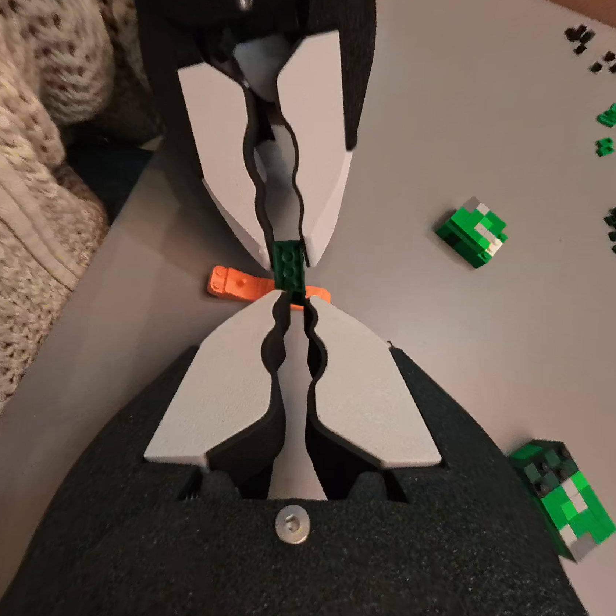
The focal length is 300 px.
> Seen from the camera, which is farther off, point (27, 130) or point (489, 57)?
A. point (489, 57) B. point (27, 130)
A
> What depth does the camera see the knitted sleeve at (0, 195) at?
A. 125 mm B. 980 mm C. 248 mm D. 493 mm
A
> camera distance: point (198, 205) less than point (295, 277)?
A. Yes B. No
B
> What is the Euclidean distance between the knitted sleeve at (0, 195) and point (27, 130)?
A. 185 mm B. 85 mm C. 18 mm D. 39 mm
D
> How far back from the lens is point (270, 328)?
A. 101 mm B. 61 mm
A
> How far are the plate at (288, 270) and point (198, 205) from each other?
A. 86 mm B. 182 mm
A
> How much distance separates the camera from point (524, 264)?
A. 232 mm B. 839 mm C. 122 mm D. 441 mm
A
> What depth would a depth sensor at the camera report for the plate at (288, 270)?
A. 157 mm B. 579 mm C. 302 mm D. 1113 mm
A
